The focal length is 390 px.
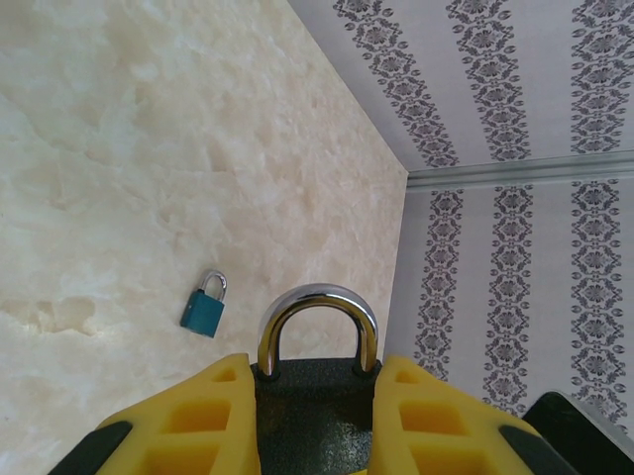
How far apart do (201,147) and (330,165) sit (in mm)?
245

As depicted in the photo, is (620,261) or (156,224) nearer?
(156,224)

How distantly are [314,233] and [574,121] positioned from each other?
47.9cm

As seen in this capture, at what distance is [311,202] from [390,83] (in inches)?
10.34

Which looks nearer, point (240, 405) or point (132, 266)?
point (240, 405)

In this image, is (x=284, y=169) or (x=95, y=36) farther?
(x=284, y=169)

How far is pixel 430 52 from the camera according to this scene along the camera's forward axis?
563 millimetres

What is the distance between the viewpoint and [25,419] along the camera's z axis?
0.833 feet

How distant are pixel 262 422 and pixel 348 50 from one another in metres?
0.600

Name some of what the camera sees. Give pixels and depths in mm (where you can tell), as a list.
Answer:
- dark padlock (315,401)
- small teal padlock (203,310): 364 mm
- table (120,148): 309 mm

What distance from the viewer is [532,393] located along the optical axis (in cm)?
65.6

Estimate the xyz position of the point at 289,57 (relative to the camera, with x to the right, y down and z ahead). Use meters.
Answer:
(-0.026, -0.234, 0.496)

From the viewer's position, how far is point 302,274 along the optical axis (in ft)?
1.708

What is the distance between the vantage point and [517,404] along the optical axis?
66.2 cm

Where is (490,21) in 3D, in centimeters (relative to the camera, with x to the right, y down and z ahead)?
(23.3, -28.3, 49.7)

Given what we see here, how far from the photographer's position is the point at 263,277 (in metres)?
0.454

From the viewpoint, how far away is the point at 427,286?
81.5cm

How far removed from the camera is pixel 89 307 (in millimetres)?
289
